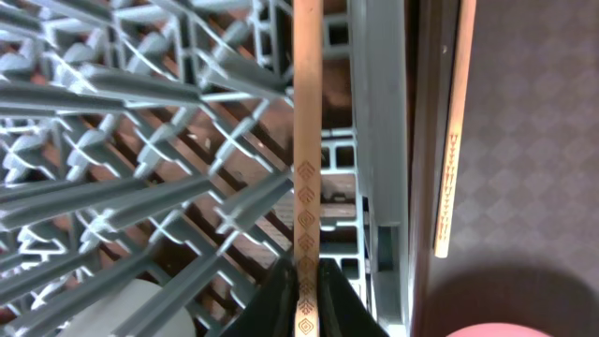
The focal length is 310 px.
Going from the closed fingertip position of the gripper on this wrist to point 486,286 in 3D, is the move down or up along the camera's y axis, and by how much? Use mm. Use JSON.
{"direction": "down", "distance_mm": 38}

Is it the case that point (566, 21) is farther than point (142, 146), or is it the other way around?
point (142, 146)

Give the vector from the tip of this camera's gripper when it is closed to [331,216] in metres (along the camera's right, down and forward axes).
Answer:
(0.020, -0.004, 0.092)

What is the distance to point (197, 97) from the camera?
0.188 metres

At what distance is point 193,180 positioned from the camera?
0.642 feet

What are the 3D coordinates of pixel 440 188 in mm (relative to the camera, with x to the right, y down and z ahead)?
(83, 12, 180)

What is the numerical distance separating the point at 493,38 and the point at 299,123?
0.147m

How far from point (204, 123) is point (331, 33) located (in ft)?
0.315

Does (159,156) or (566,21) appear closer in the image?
(566,21)

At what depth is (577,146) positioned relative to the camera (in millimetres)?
164

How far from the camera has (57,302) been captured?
167 millimetres

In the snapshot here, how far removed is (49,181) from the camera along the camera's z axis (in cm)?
21.7

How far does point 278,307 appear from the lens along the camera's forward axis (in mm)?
64

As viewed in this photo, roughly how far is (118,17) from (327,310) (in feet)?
0.708

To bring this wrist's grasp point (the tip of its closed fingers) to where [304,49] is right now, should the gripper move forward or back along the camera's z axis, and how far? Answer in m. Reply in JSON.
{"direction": "back", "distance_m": 0.020}

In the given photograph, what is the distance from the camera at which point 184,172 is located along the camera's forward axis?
0.672 feet

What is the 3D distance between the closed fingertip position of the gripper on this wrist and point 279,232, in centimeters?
10.4

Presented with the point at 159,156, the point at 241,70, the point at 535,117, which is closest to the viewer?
the point at 241,70

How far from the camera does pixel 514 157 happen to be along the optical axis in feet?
0.558

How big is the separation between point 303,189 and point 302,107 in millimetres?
22

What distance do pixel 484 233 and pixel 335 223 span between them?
0.088m

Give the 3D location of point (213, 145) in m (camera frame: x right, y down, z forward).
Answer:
(-0.056, -0.015, 0.197)

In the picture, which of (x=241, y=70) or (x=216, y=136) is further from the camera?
(x=216, y=136)

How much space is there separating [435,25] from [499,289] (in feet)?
0.525

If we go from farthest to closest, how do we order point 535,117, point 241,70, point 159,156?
point 159,156 > point 535,117 > point 241,70

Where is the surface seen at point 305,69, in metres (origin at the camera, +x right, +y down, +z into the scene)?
(0.001, -0.025, 0.077)

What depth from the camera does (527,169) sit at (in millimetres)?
170
